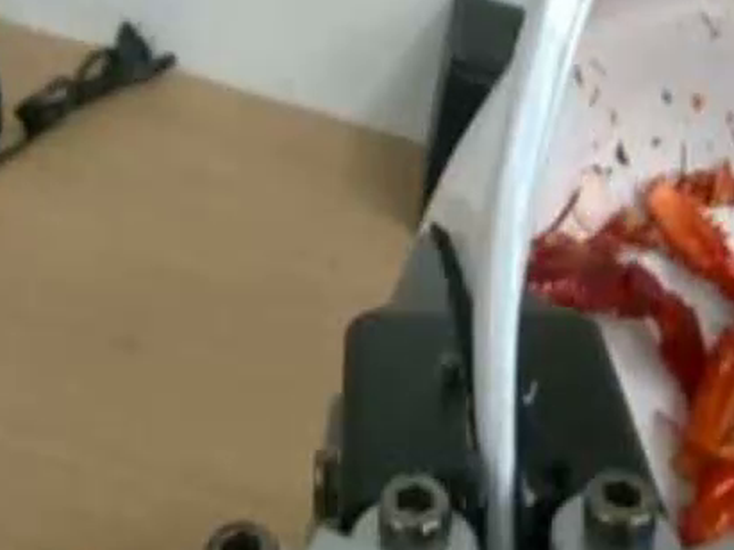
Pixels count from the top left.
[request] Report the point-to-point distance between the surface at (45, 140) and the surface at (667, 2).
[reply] 476 mm
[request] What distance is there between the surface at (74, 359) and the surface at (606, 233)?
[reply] 319 mm
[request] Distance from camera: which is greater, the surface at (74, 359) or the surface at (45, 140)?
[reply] The surface at (45, 140)
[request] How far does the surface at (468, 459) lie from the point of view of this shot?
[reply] 109 mm
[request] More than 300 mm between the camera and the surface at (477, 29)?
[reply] Yes
